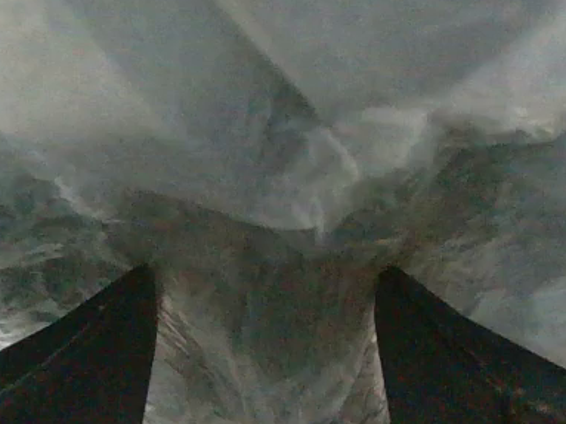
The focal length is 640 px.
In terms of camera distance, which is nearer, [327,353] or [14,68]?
[14,68]

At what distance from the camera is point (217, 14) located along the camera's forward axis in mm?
117

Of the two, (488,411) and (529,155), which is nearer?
(488,411)

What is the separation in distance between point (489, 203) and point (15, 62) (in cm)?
9.9

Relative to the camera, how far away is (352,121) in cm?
12.6

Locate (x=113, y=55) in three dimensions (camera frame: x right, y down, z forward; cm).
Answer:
(-3.2, -2.9, 11.7)

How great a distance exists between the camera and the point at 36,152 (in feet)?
0.427

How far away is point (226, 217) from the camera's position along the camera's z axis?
134mm

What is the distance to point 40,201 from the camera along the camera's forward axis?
135 millimetres

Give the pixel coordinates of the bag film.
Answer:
(257,136)

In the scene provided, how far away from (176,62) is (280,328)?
61mm

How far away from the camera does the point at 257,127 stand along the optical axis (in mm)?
127

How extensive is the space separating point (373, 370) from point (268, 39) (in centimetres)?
7.6

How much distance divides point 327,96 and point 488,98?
0.099ft

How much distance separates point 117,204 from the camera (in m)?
0.136

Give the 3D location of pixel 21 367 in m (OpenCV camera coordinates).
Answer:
(-0.036, 0.021, 0.088)

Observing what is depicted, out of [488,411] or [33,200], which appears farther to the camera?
[33,200]

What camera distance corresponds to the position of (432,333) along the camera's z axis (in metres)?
0.104
